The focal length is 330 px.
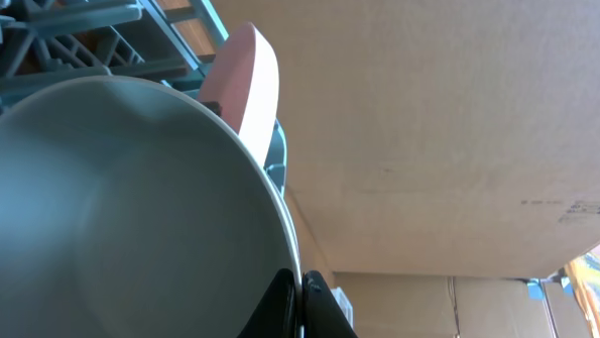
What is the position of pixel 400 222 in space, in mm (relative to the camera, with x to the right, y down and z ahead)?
(270, 143, 880)

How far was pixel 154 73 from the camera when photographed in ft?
0.75

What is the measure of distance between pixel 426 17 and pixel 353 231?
27.11 inches

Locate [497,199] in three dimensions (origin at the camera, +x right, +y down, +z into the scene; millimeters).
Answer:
(430, 66, 711)

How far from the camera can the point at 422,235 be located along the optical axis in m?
0.93

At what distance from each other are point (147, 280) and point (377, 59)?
0.41 m

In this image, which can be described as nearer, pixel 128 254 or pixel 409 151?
pixel 128 254

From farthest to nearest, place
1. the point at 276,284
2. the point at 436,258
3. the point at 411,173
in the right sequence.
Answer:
the point at 436,258, the point at 411,173, the point at 276,284

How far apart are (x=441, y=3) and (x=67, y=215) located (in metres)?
0.41

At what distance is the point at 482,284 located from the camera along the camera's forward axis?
3.917ft

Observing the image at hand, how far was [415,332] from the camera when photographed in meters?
1.19

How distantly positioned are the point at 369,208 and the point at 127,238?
0.74 metres

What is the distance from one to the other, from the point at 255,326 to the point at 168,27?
0.906 feet

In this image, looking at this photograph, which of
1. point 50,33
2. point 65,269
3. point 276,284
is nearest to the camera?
point 276,284

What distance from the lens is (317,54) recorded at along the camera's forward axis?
1.495ft

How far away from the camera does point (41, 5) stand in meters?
0.20

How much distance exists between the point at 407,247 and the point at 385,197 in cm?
34.0

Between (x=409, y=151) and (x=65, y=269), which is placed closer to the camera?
(x=65, y=269)

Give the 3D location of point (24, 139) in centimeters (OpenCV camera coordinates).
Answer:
(-9.3, -1.0, 10.8)

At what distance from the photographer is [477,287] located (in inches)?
46.97

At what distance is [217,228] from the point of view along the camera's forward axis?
130 mm

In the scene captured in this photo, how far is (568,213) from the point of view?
72.1 cm

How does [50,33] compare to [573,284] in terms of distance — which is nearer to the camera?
[50,33]
